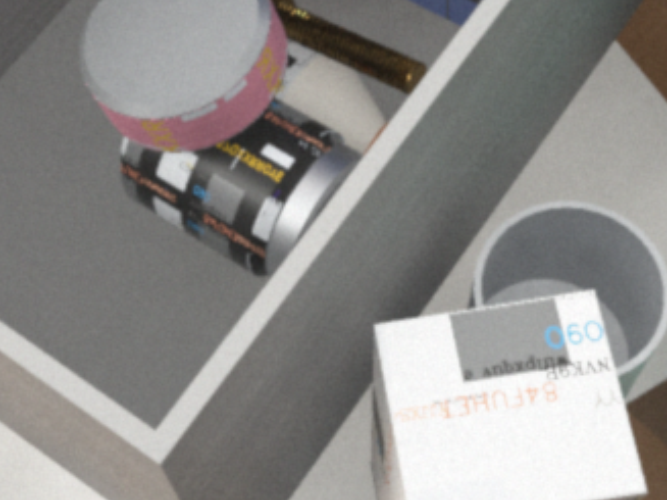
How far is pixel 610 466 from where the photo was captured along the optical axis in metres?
0.431

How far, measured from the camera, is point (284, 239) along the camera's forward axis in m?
0.572

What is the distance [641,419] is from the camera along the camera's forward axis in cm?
63.2

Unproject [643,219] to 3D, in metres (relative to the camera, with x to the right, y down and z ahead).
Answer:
(0.151, -0.015, 0.669)

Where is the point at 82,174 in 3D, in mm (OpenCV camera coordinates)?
(-127, -38, 681)

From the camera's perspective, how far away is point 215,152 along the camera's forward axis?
1.898 ft

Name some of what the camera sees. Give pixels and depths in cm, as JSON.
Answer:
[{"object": "box", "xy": [498, 450], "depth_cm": 43.4}]

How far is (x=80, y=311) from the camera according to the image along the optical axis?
2.138 ft

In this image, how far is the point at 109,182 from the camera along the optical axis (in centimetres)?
67.9

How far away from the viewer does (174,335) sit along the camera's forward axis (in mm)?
646

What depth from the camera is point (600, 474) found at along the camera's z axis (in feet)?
1.411
